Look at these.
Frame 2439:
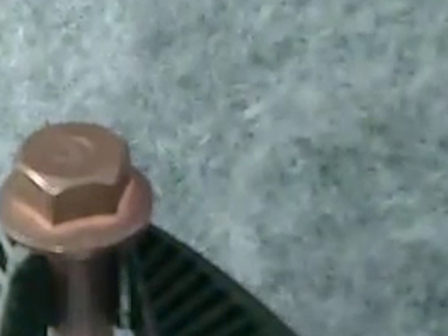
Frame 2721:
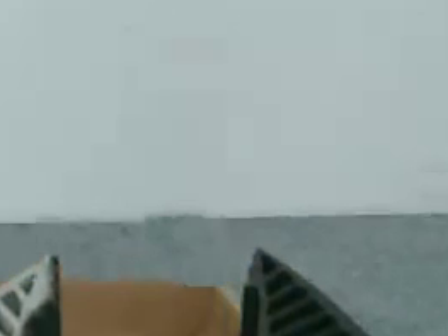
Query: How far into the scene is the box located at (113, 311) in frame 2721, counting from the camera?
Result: 39.6 centimetres
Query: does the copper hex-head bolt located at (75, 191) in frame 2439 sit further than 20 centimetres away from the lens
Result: No
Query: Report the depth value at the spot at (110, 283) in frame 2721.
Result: 39.1 centimetres
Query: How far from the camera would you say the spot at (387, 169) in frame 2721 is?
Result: 70.3 centimetres
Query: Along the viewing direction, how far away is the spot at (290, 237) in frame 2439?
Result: 15.5 centimetres
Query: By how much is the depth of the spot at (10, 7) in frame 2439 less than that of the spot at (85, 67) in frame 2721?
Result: 34.3 centimetres
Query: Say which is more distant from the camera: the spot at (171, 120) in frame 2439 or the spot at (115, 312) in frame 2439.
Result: The spot at (171, 120) in frame 2439
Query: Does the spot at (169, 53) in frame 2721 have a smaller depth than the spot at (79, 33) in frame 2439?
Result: No
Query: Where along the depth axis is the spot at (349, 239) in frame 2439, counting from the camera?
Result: 15.5 centimetres
